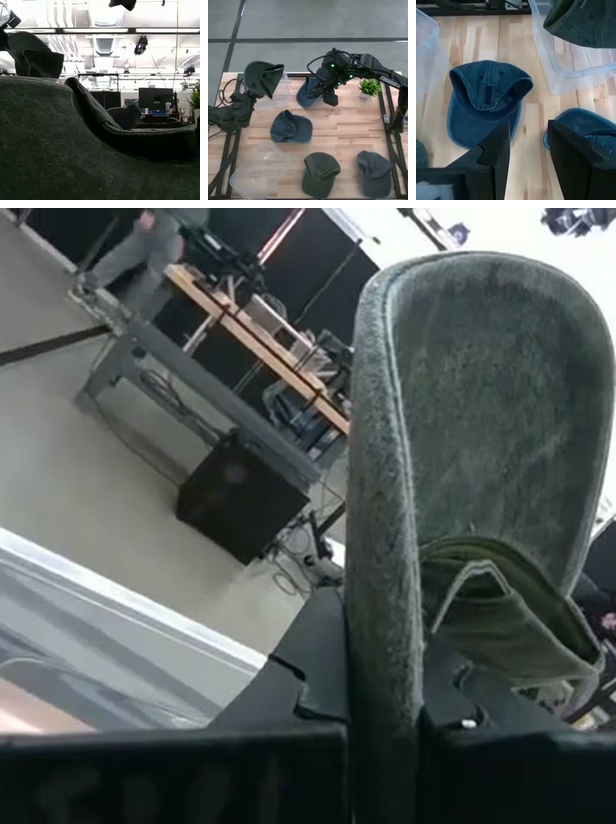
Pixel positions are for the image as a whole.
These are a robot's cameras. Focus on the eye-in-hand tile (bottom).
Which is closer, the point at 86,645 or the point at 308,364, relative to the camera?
the point at 86,645

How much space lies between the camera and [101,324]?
377.9 cm

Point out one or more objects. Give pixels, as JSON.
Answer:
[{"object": "cap", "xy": [485, 465]}]

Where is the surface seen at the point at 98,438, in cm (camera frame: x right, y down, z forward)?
(-98.7, -36.6, 260.7)

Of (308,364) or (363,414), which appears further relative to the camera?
(308,364)

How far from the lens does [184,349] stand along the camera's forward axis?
107.43 inches

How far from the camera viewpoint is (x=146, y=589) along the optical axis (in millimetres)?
2041

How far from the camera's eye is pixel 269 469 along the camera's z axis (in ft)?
8.398

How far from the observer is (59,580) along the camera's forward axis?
22.8 cm

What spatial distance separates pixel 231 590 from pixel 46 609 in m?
2.275

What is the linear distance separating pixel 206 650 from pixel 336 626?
173mm

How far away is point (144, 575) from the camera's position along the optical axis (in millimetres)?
2086

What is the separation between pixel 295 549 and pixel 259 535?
61.0cm

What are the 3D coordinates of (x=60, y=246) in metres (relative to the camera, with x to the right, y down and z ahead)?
(-1.780, -1.938, 3.975)

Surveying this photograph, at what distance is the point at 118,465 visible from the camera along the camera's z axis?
256.3 cm

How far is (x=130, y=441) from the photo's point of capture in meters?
2.825

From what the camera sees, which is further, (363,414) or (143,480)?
(143,480)

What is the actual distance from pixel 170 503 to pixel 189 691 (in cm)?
248.6
